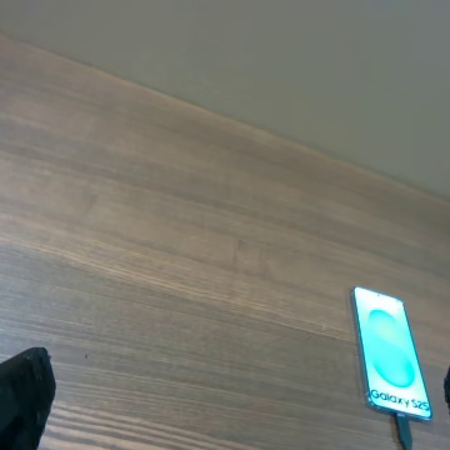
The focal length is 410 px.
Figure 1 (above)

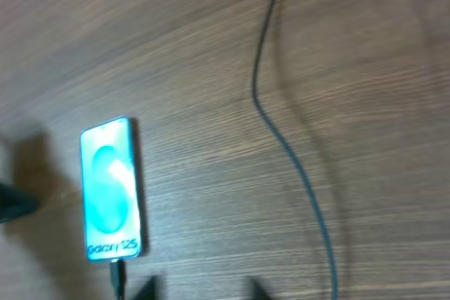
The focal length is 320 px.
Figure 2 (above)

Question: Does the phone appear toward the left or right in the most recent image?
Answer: Left.

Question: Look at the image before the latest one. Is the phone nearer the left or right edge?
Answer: Right.

